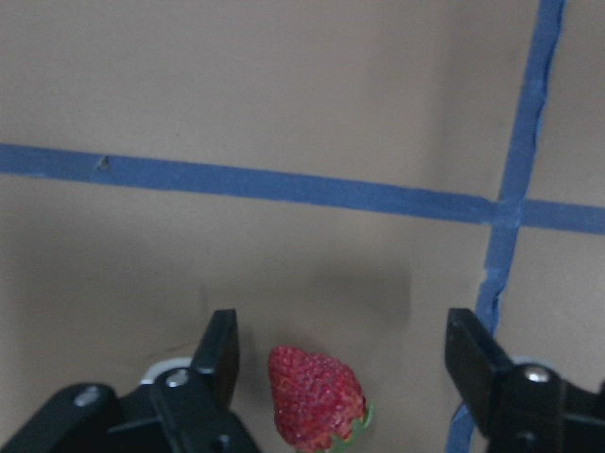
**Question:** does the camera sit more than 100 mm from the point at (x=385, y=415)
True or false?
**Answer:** True

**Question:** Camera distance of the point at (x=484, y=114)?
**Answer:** 146 mm

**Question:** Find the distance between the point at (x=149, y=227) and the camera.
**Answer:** 148 mm

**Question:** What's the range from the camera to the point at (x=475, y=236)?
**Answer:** 154 mm

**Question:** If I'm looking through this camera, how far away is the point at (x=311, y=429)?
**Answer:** 135 mm

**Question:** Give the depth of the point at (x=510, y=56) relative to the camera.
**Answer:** 143 mm

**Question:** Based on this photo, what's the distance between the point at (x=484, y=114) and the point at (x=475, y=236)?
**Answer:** 41 mm

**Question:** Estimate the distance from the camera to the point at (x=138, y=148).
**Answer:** 143 mm

